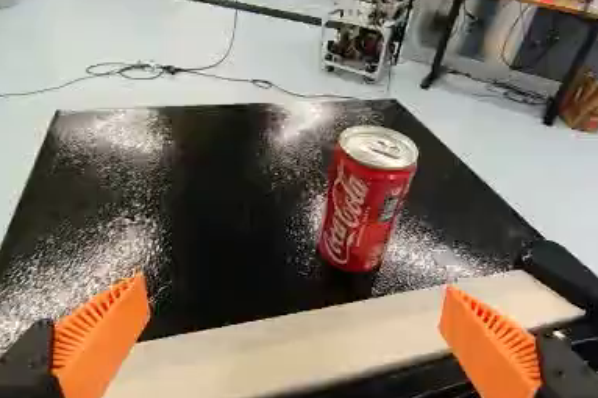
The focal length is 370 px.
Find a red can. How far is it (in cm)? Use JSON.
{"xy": [367, 206], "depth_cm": 25.3}
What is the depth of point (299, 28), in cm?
372.4
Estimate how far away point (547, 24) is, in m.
2.751
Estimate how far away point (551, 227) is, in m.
1.723
